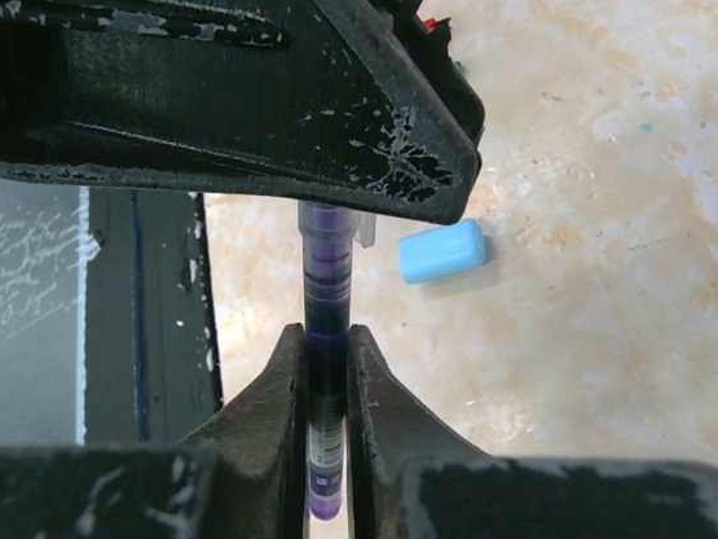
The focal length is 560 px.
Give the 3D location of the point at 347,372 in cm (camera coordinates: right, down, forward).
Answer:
(-0.2, 2.2, 11.9)

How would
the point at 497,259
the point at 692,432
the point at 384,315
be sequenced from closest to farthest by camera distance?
the point at 692,432 → the point at 497,259 → the point at 384,315

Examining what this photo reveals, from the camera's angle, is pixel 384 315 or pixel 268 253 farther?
pixel 268 253

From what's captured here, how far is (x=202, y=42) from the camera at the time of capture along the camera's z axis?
0.075 metres

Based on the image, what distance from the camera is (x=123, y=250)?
410 mm

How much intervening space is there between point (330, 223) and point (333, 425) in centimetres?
5.1

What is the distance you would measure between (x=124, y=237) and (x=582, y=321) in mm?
326

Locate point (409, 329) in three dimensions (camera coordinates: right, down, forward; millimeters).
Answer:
(25, 30, 279)

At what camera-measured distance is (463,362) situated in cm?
26.0

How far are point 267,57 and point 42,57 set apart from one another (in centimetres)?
3.5

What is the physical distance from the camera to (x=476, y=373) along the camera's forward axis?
0.837 ft

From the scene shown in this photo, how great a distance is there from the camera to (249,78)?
7.8cm

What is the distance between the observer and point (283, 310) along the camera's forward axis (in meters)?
0.324

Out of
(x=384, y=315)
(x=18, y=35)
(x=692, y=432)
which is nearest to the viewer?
(x=18, y=35)

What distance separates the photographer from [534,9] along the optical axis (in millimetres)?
292

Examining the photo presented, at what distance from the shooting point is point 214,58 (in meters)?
0.077

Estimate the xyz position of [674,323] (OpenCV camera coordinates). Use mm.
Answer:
(123, 21, 220)

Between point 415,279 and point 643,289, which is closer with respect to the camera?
point 643,289

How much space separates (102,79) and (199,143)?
0.016 m

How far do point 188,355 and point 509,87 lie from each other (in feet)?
0.804

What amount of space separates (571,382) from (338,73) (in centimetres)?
19.6

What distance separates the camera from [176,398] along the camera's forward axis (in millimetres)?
345
